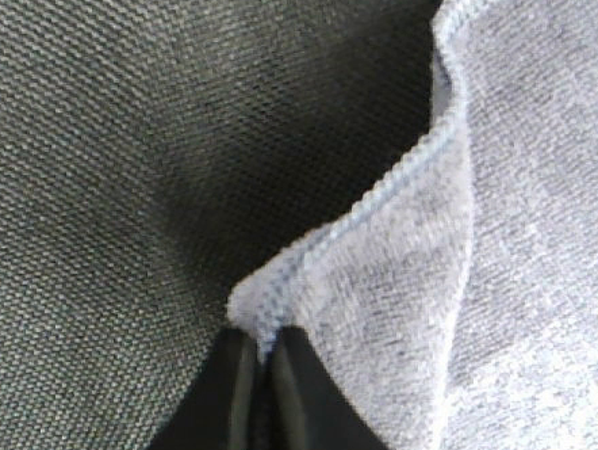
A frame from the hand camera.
Between the spot at pixel (332,141) and the spot at pixel (61,434), which is nearer the lens?
The spot at pixel (332,141).
i need the depth for the spot at pixel (91,137)
Round it.
Approximately 14 centimetres.
Tell me if the spot at pixel (280,92) is nearer to the camera than 30 centimetres. Reply YES or NO.
YES.
What is the depth value of the spot at pixel (149,214)? Round it.
Approximately 14 centimetres.
Estimate the camera's range to the spot at pixel (480,77). Round it.
Approximately 13 centimetres.
the camera and the spot at pixel (563,187) more than 30 centimetres apart? Reply YES or NO.
NO.
Using depth, how far is the spot at pixel (280,92) from the spot at pixel (149,214)? Round it.
Approximately 4 centimetres.
